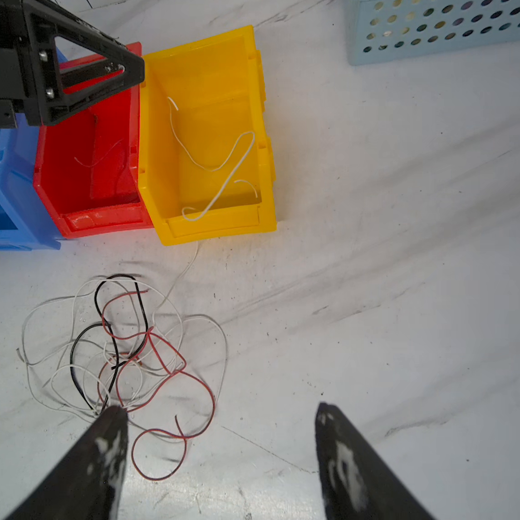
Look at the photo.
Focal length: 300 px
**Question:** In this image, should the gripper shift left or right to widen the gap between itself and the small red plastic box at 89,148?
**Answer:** right

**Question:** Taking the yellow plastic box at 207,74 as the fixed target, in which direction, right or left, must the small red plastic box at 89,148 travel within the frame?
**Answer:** right

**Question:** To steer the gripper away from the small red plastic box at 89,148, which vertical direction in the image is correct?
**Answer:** down

